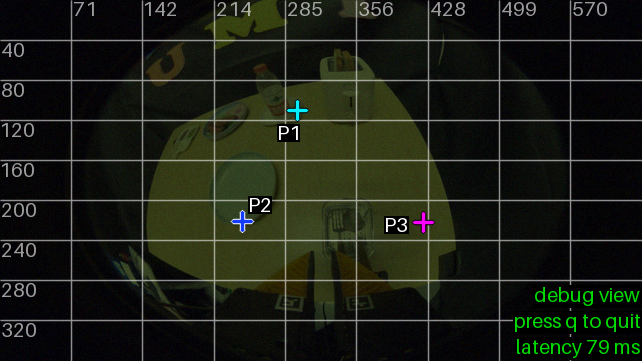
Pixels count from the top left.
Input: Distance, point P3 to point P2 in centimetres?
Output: 40.8
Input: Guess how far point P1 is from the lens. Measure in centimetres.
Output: 47.0
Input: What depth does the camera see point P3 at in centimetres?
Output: 29.8
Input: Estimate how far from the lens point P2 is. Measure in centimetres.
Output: 33.2
